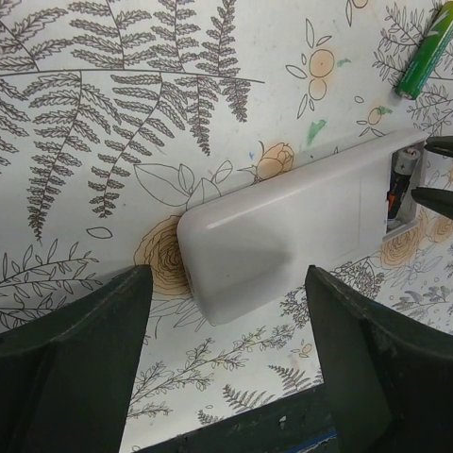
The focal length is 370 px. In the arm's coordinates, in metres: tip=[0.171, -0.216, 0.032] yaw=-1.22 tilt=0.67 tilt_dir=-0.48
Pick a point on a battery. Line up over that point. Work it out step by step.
Battery: at (444, 24)
Where the gripper would land: (228, 274)
Error right in the picture ≈ 0.112 m
Error up in the picture ≈ 0.093 m
Picture right, in the arm's axes = (cos(yaw), sin(yaw)) = (cos(-1.22), sin(-1.22)) = (0.344, -0.939)
Picture up, in the arm's axes = (-sin(yaw), cos(yaw)) = (0.939, 0.344)
Move = error right · picture right + error up · picture up = 0.112 · (0.344, -0.939) + 0.093 · (0.939, 0.344) = (0.126, -0.073) m
New position = tip + move = (0.171, -0.216) + (0.126, -0.073) = (0.297, -0.289) m
Distance to move = √(0.126² + (-0.073)²) = 0.146 m
Lined up before moving (within 0.02 m)? 0.146 ≥ 0.02, so no
